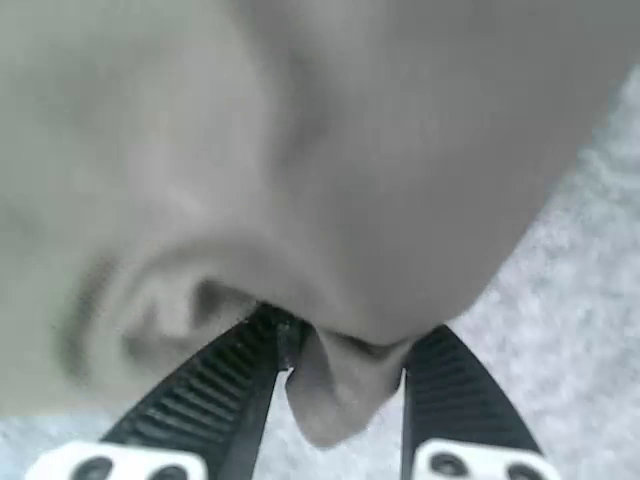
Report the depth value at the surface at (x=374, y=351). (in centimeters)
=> Depth: 11.4 centimeters.
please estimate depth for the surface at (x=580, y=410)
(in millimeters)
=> Roughly 171 millimeters.
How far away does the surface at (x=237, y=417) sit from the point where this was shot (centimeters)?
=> It's about 8.8 centimeters away.
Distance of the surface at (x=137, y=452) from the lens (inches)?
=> 2.9 inches from the camera.
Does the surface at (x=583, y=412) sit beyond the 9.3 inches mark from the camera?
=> No
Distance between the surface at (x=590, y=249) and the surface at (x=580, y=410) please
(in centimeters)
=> My estimate is 8.1 centimeters.
